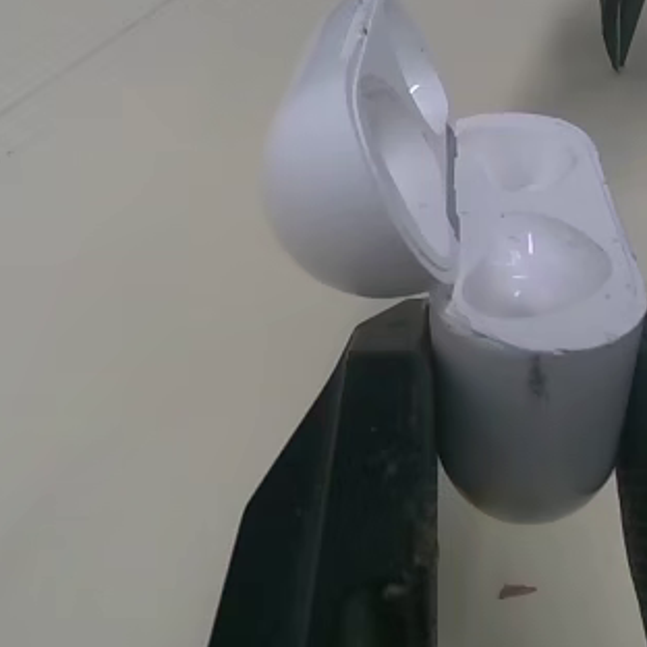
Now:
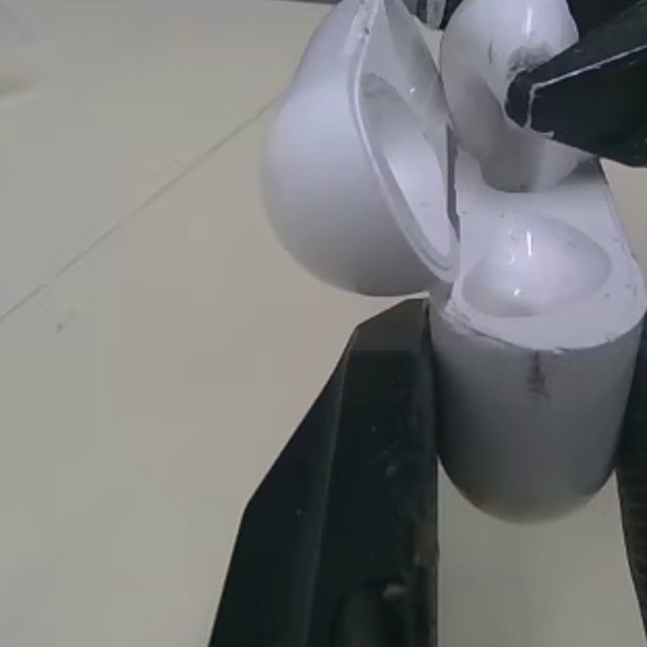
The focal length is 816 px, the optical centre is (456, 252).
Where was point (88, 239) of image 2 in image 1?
[42, 102]
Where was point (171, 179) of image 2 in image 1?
[135, 44]
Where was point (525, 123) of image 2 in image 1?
moved
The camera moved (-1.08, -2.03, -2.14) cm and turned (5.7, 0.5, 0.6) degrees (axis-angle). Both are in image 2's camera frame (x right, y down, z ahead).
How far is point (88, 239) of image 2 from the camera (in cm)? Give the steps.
In image 1: (42, 102)
Lens distortion: small
Corrected for the turn = (42, 102) rotated by (-5.7, -0.5, -0.6) degrees = (37, 189)
Shift in x = 37 - 88 = -51 px
Pixels from centre = 37 - 456 = -419 px
Depth = (focal length * move right - pixels from centre * move ahead) / shift = (816 * (-1.08) - (-419) * (-2.14)) / (-51) = (-881.28 - 896.66) / (-51) = -1777.94 / (-51) = 34.9 cm
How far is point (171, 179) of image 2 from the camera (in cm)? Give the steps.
In image 1: (135, 44)
Lens distortion: small
Corrected for the turn = (135, 44) rotated by (-5.7, -0.5, -0.6) degrees = (131, 131)
Shift in y = 131 - 179 = -48 px
Pixels from centre = 131 - 252 = -121 px
Depth = (focal length * move down - pixels from centre * move ahead) / shift = (816 * (-2.03) - (-121) * (-2.14)) / (-48) = (-1656.48 - 258.94) / (-48) = -1915.42 / (-48) = 39.9 cm
